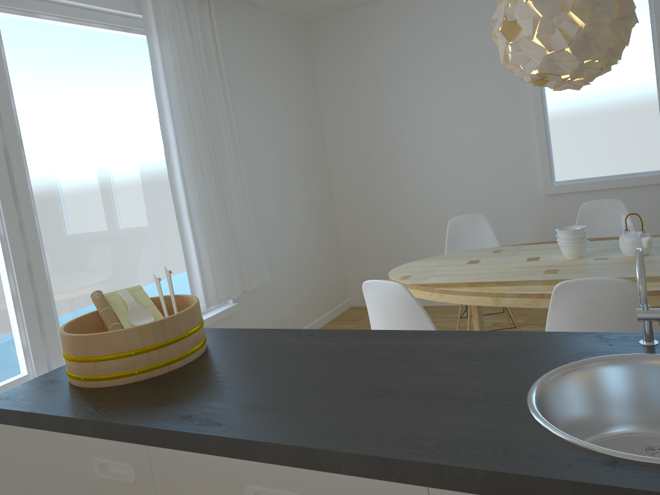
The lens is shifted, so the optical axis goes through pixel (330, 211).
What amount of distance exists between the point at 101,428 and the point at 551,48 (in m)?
2.30

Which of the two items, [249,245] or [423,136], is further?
[423,136]

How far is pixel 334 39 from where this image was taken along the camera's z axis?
16.9ft

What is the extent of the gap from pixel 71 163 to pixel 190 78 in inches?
39.2

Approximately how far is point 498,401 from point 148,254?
9.23 ft

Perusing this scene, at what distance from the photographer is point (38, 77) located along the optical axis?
293cm

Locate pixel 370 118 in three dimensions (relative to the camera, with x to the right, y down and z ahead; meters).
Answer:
(0.36, -0.84, 5.11)

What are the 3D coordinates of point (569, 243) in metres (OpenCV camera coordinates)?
(1.23, 0.16, 2.94)

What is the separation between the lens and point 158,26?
353 centimetres

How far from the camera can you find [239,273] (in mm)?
3932

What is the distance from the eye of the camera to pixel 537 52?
101 inches

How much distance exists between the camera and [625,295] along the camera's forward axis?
74.4 inches

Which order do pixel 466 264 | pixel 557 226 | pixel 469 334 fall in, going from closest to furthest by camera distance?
pixel 469 334, pixel 466 264, pixel 557 226

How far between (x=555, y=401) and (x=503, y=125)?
378 centimetres

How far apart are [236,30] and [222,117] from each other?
2.61 feet

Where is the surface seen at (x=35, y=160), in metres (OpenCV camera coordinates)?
(-1.48, -0.26, 2.87)

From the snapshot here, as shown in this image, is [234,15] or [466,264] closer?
[466,264]

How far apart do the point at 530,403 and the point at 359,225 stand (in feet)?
14.2

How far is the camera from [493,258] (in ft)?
10.7

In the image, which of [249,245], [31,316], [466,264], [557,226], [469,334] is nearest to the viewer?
[469,334]

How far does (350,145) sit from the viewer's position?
5.25 metres

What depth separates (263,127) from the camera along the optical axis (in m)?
4.49
